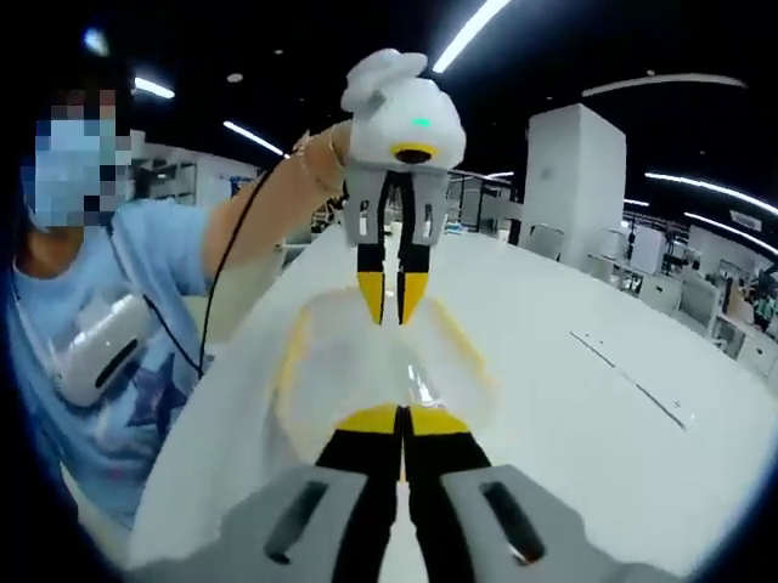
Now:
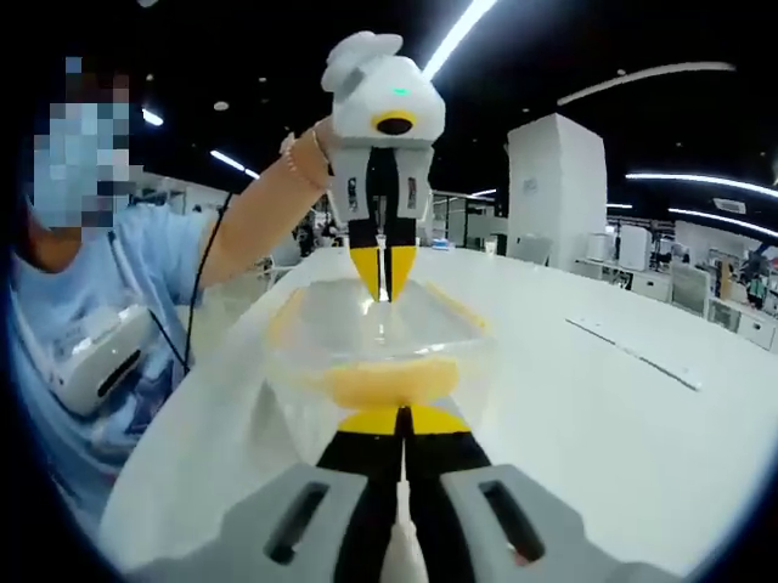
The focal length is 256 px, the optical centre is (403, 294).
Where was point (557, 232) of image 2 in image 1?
[571, 224]
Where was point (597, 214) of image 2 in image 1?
[613, 210]
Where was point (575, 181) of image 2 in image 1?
[594, 175]
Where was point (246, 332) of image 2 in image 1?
[254, 332]
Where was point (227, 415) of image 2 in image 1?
[241, 432]
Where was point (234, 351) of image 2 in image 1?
[243, 356]
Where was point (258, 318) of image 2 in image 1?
[266, 315]
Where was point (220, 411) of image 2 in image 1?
[234, 426]
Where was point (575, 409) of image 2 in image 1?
[563, 444]
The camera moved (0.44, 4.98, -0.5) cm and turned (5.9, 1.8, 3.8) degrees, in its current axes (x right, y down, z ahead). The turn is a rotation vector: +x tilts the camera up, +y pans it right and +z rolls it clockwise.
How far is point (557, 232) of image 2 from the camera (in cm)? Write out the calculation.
Same point in image 1: (571, 224)
Lens distortion: too large to triangulate
Estimated depth: about 251.6 cm
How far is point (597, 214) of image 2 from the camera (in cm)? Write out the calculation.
Same point in image 1: (613, 210)
Lens distortion: too large to triangulate
Estimated depth: about 253.4 cm
